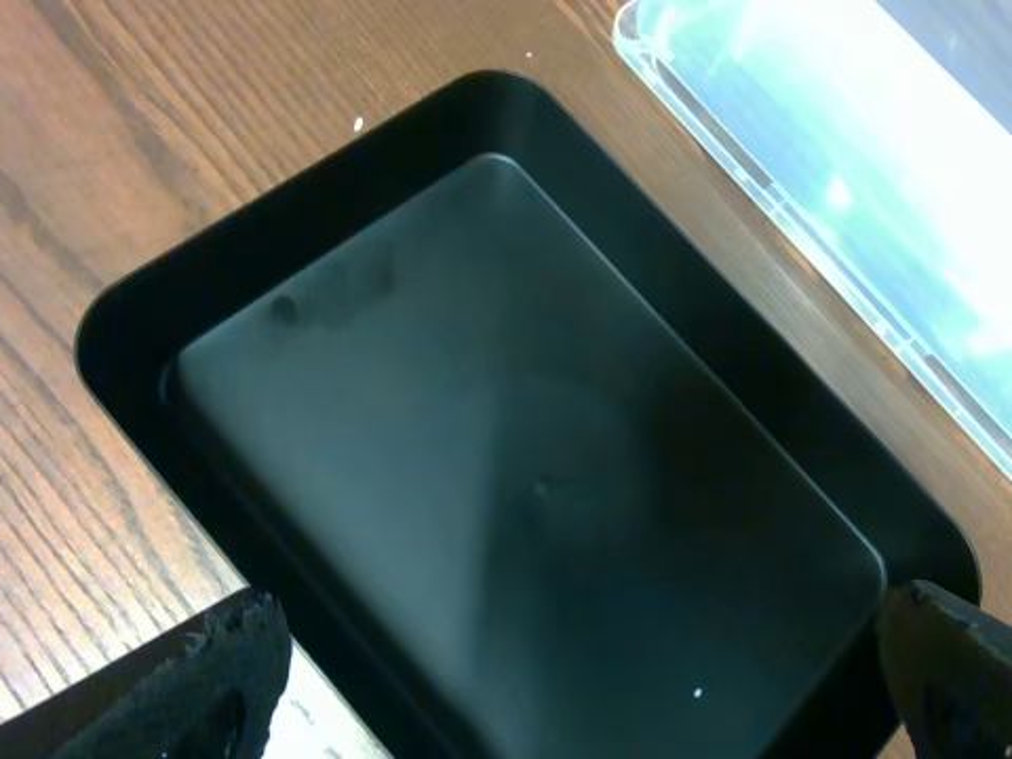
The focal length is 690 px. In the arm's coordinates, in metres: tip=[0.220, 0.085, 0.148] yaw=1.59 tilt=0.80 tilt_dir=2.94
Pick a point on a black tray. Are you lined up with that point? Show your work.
Black tray: pixel (496, 439)
Going straight down, the gripper lands at: (476, 611)
Gap right in the image ≈ 0.003 m
Gap up in the image ≈ 0.061 m
Image right, in the arm's axes = (cos(yaw), sin(yaw)) = (cos(1.59), sin(1.59)) = (-0.019, 1.000)
Image up, in the arm's axes = (-sin(yaw), cos(yaw)) = (-1.000, -0.019)
Move = gap right · image right + gap up · image up = 0.003 · (-0.019, 1.000) + 0.061 · (-1.000, -0.019) = (-0.061, 0.002) m
New position = tip + move = (0.220, 0.085) + (-0.061, 0.002) = (0.159, 0.087) m
Length of the move = √((-0.061)² + 0.002²) = 0.061 m
Lined up (within 0.02 m)? 0.061 ≥ 0.02, so no
